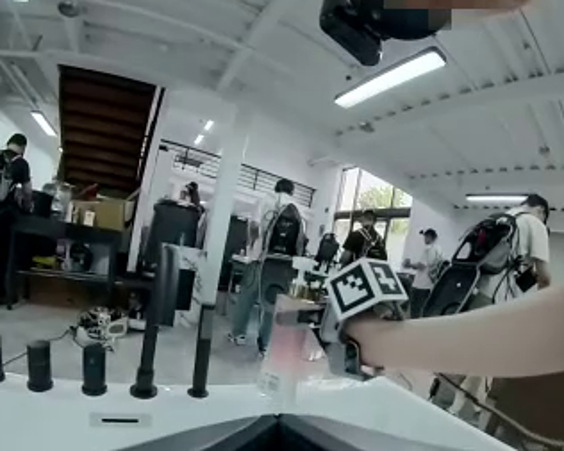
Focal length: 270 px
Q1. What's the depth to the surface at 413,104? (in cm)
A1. ~299 cm.

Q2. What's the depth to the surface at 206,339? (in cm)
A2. ~48 cm.

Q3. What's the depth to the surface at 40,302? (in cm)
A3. ~222 cm.

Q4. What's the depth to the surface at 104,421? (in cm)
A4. ~34 cm.

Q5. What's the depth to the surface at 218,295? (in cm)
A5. ~349 cm.

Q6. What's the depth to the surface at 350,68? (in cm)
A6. ~271 cm.

